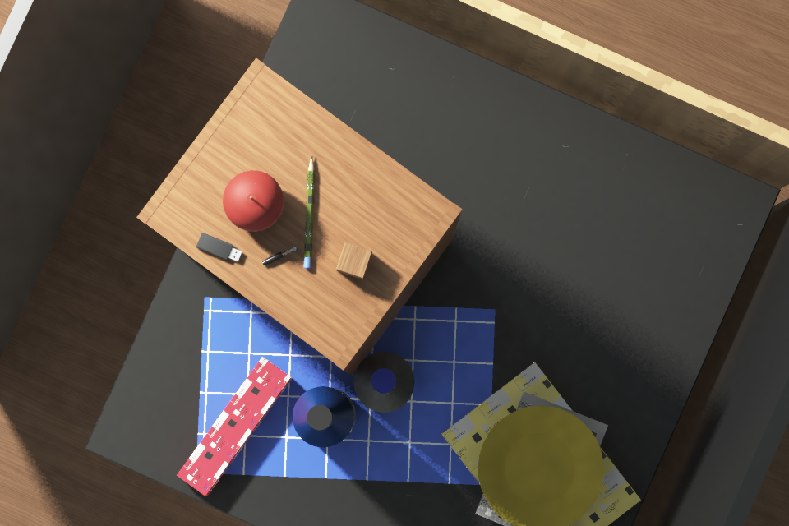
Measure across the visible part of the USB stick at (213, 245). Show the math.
Actual span ~ 4.9 cm
Opposite edges: (198, 239), (239, 256)
Span in pixels = sqrt((239 - 198)**2 + (256 - 239)**2) = 44 px
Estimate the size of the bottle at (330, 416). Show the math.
Actual span ~ 7.8 cm
Opposite edges: (292, 416), (355, 416)
Span in pixels = 355 - 292 = 63 px
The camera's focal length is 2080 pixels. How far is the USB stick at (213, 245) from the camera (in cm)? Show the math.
Distance = focal length * actual span / span in pixels = 2080 * 4.9 / 44 = 231.6 cm
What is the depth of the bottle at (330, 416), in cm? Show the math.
Distance = focal length * actual span / span in pixels = 2080 * 7.8 / 63 = 257.5 cm
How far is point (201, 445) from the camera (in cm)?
273.1
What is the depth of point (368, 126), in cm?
279.7
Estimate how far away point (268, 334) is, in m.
2.778
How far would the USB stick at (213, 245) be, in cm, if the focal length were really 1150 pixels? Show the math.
Distance = focal length * actual span / span in pixels = 1150 * 4.9 / 44 = 128.1 cm
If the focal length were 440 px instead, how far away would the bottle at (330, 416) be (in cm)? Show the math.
Distance = focal length * actual span / span in pixels = 440 * 7.8 / 63 = 54.5 cm
